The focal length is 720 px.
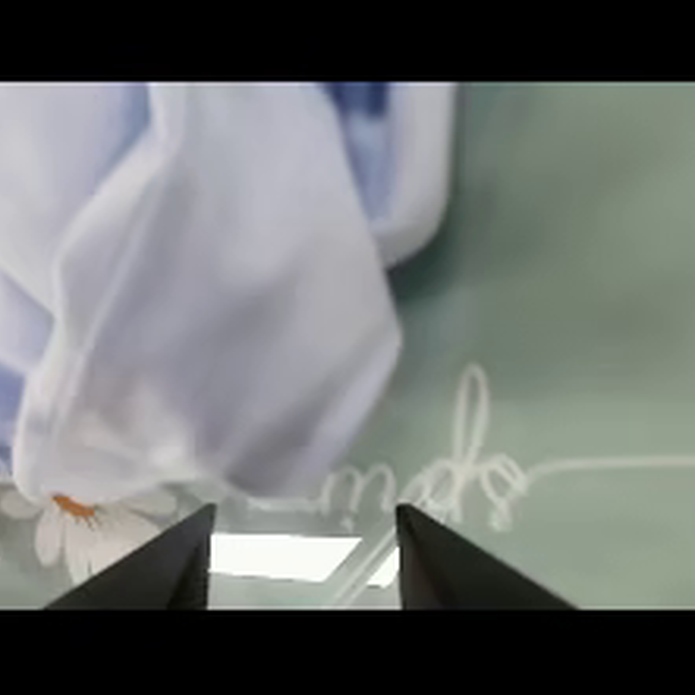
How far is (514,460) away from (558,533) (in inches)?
0.91

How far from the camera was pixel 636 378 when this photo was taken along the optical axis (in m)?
0.172

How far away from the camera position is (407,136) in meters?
0.176

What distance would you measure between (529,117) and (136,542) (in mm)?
220

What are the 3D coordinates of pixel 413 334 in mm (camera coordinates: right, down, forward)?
(18, -3, 197)

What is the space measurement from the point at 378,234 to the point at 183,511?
5.51 inches

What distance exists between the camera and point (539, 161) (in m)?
0.167

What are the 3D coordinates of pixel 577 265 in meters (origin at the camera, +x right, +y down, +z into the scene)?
(0.052, -0.019, 0.170)

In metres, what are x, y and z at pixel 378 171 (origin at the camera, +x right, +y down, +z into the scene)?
(0.008, -0.044, 0.182)

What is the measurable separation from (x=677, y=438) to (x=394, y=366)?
0.237ft

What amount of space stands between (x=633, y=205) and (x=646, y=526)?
80 mm

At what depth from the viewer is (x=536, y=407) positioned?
18.7 centimetres

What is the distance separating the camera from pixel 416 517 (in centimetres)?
18.4

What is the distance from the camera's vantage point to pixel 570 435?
0.185 metres

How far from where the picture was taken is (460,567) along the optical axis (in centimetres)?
15.1

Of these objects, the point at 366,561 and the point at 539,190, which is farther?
the point at 366,561

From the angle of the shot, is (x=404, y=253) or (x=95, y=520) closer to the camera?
(x=404, y=253)

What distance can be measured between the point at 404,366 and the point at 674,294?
7.0 centimetres

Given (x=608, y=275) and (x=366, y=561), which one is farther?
(x=366, y=561)

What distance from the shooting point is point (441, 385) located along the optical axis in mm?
198

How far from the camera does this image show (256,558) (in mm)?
260
